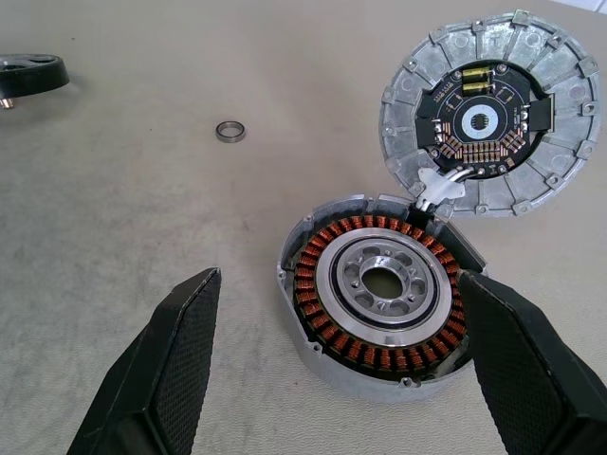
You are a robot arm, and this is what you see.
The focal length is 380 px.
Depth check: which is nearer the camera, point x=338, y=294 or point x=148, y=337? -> Point x=148, y=337
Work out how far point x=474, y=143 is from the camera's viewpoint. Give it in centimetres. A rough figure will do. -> 16 centimeters
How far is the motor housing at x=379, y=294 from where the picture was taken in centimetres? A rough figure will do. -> 16 centimeters
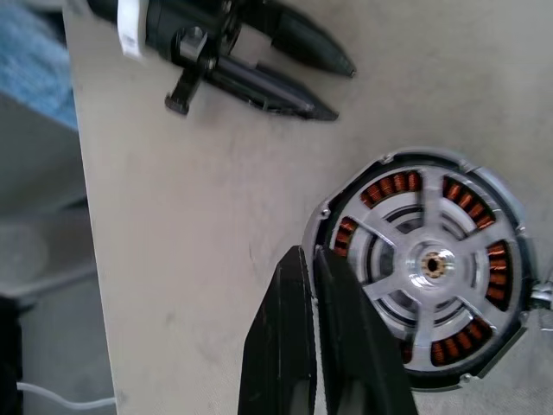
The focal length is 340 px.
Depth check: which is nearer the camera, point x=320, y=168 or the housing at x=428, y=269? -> The housing at x=428, y=269
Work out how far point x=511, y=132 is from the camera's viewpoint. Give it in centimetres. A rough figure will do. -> 17 centimeters
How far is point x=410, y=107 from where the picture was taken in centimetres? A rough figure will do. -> 18 centimeters
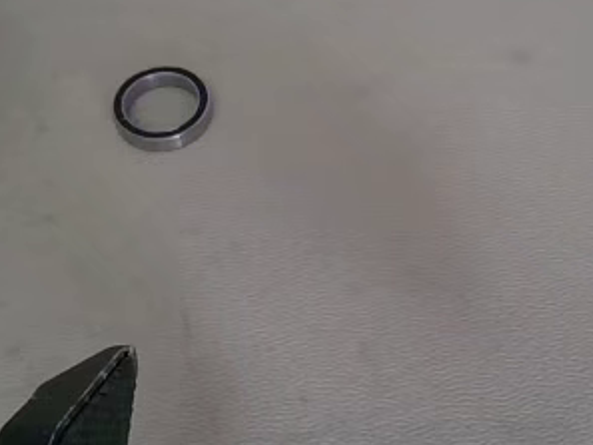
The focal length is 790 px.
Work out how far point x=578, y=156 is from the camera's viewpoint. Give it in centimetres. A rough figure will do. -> 17 centimeters
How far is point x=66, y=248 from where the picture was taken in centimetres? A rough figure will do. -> 15 centimeters
